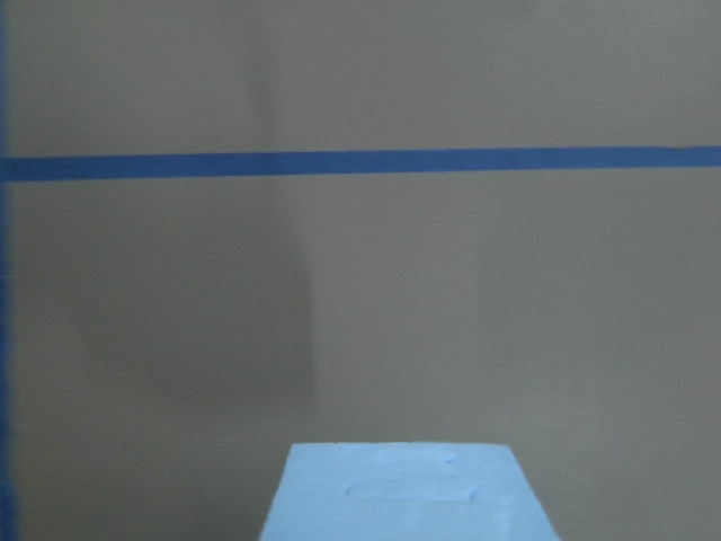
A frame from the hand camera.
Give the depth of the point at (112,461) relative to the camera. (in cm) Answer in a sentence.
From the lens, the point at (112,461) is about 23.8 cm away.
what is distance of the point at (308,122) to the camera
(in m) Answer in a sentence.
The distance between the lens and the point at (308,122) is 0.234 m.
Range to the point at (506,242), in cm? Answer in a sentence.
Along the camera's viewing axis, the point at (506,242) is 24.8 cm out.
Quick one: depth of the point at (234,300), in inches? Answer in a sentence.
Measured from the camera, the point at (234,300) is 9.4 in away.
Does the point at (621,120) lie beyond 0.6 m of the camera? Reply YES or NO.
NO.
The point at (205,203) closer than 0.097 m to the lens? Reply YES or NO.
NO.
